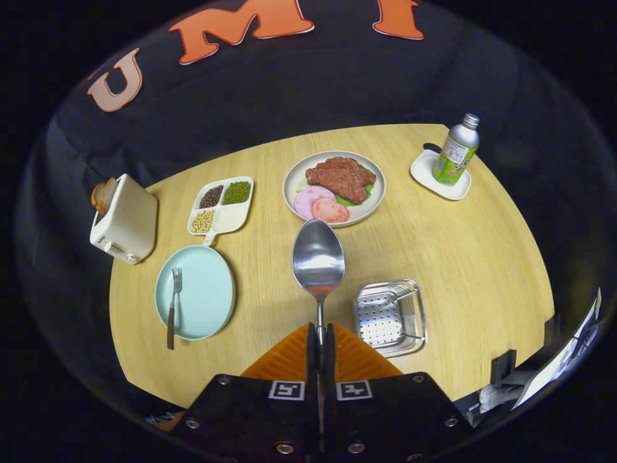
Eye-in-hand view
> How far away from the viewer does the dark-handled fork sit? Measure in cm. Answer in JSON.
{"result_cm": 30.4}
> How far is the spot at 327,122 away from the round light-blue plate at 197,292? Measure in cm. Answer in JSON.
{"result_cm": 64.4}
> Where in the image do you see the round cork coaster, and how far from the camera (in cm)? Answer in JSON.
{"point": null, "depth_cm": null}
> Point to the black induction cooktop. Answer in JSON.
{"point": null}
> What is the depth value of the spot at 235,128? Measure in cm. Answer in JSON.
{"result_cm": 57.9}
